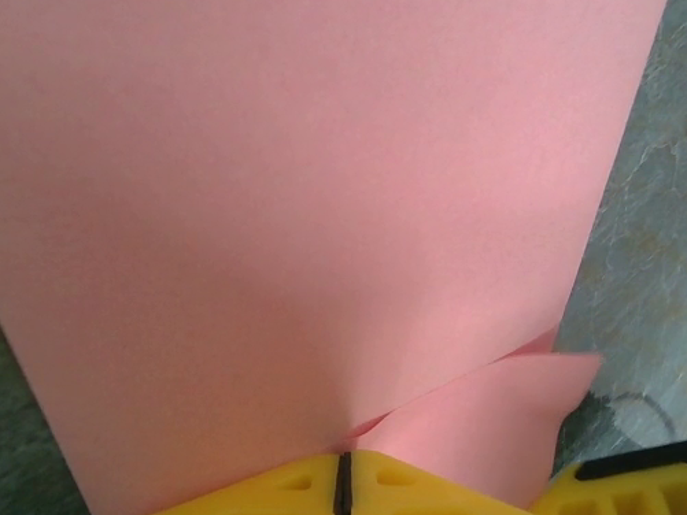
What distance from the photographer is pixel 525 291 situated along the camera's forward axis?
0.108 m

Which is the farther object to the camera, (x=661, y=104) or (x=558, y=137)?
(x=661, y=104)

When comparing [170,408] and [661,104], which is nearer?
[170,408]

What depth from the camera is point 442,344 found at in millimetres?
96

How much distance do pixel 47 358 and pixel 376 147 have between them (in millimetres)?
45

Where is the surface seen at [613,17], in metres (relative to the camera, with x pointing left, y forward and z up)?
(-0.044, 0.090, 0.040)

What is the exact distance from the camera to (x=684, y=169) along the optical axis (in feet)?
0.448

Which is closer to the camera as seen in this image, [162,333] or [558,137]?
[162,333]

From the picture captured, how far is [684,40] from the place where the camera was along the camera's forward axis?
11.0 centimetres

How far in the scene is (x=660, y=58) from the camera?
0.350ft

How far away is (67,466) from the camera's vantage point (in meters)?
0.059

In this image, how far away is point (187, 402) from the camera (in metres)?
0.066

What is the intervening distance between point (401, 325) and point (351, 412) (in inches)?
0.66

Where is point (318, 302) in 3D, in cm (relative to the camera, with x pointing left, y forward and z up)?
(0.3, 7.3, -0.6)

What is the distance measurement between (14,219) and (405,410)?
7.2cm

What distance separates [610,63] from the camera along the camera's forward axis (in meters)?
0.095

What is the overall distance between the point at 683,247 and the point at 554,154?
0.091 metres

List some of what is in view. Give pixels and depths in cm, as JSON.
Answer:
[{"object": "paper", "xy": [285, 192], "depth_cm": 6.3}]
